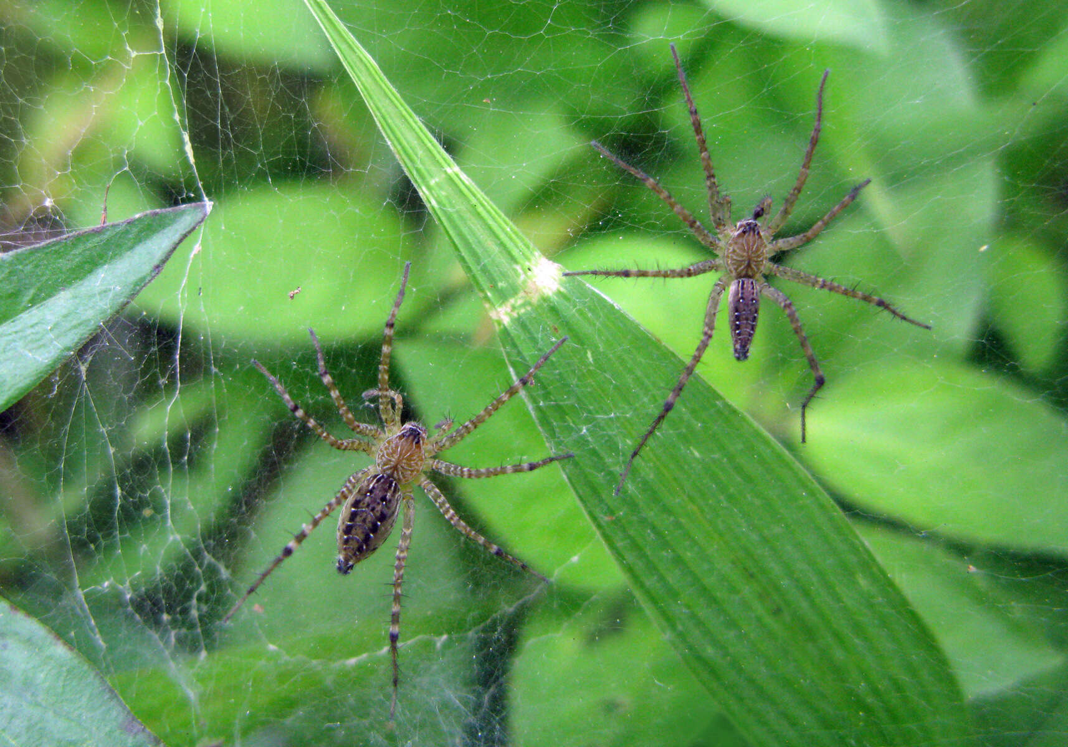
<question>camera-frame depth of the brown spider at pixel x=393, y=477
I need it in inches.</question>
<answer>The brown spider at pixel x=393, y=477 sits about 1.9 inches away.</answer>
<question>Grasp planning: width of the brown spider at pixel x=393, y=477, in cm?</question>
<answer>2.7 centimeters wide.</answer>
